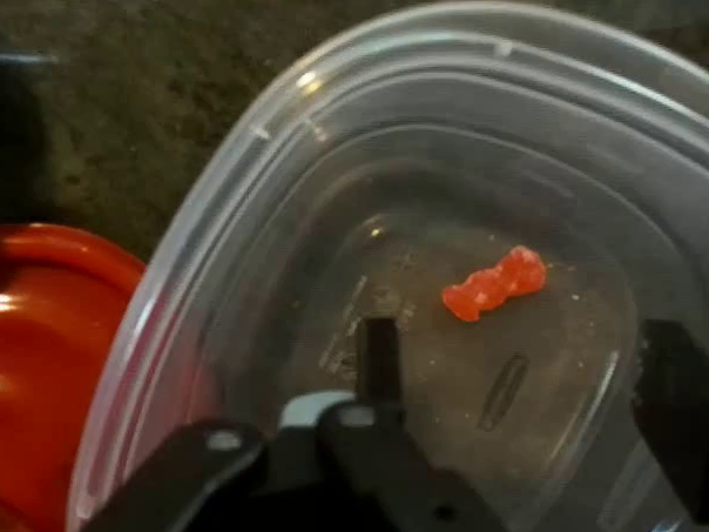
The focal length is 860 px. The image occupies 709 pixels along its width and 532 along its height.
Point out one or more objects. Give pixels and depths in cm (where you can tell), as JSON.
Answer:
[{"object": "transparent bowl", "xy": [588, 153]}, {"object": "single red gummy candy", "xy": [495, 284], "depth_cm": 24.4}, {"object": "red plate", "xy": [35, 317], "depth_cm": 23.3}]

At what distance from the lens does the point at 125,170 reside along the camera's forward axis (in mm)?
238

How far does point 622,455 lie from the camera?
25.6 centimetres

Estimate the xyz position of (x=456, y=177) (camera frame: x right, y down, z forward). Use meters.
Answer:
(0.028, -0.025, 0.241)

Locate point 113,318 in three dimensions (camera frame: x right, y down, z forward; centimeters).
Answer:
(-6.5, 1.4, 23.3)

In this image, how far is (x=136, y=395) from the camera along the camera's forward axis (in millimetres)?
164

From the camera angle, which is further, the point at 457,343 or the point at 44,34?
the point at 457,343

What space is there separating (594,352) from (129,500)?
7.13 inches

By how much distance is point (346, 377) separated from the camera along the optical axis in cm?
25.1

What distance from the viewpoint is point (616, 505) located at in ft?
0.831

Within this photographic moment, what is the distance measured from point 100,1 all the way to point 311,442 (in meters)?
0.154

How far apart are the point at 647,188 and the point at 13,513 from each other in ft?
0.606

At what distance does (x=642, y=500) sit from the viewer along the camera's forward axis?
24.8cm

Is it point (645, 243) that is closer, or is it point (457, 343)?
point (645, 243)

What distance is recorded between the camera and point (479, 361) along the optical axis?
25.3 cm

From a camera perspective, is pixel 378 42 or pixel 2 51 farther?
pixel 2 51

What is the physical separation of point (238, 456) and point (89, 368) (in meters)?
0.135

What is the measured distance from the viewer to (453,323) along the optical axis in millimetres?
251
